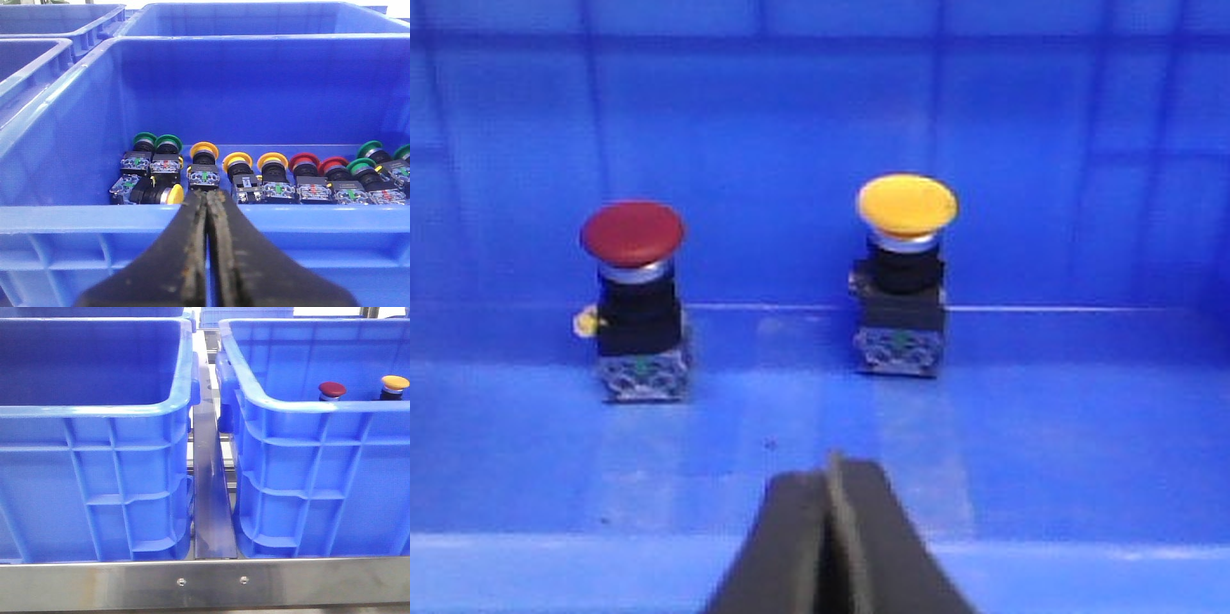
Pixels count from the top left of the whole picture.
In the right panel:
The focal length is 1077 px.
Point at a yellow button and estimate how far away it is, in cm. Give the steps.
Location: (902, 210)
Edges: (858, 208), (957, 208)
Span in the image = 957 - 858 = 99 px
Real span: about 3.7 cm
Distance = focal length * real span / span in the image = 1077 * 3.7 / 99 = 40.3 cm
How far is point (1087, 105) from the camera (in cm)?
42.3
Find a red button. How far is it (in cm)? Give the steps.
Location: (634, 236)
Edges: (580, 235), (684, 235)
Span in the image = 684 - 580 = 104 px
Real span: about 3.7 cm
Distance = focal length * real span / span in the image = 1077 * 3.7 / 104 = 38.3 cm
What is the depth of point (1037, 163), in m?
0.44
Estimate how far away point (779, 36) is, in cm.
41.2
